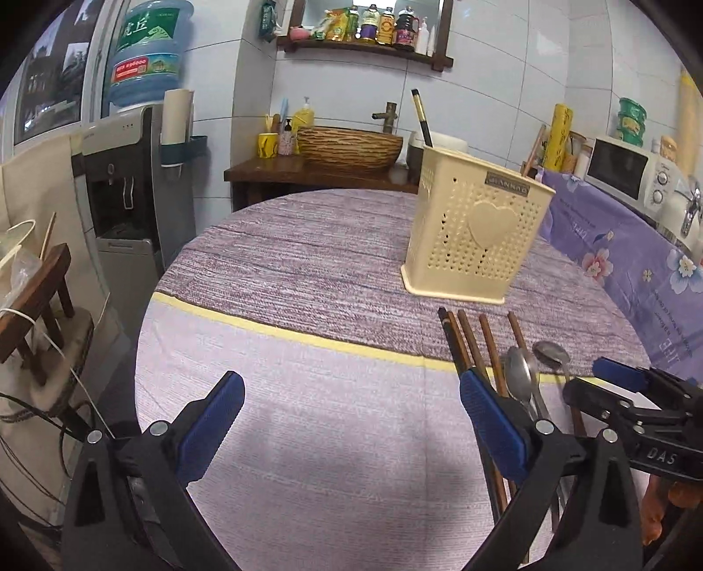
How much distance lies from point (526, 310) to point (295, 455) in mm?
315

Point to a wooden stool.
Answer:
(39, 289)

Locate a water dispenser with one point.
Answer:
(123,185)

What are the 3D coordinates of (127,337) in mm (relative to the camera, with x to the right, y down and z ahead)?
(-997, 190, 877)

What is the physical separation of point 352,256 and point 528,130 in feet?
4.483

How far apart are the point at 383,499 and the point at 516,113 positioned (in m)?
1.535

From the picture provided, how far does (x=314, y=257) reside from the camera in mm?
329

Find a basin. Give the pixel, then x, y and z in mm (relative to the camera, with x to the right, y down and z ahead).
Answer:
[349,146], at (-9, -452, 737)

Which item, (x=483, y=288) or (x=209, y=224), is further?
(x=209, y=224)

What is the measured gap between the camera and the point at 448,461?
14.4 centimetres

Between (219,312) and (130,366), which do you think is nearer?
(219,312)

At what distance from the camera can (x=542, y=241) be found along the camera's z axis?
0.519m

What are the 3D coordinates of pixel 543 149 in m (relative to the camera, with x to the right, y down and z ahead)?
(0.957, -0.727, 0.948)

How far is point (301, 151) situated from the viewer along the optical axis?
825 millimetres

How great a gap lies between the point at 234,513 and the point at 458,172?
0.299 m

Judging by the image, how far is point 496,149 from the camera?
1066 millimetres

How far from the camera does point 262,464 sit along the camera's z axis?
0.131m

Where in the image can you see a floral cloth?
[623,254]

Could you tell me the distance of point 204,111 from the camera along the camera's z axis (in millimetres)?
659

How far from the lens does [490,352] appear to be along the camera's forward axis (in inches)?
9.00

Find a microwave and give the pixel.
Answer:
(623, 169)

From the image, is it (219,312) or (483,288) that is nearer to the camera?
(219,312)

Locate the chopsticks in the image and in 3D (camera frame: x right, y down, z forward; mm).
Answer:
(475, 346), at (115, 48, 230)
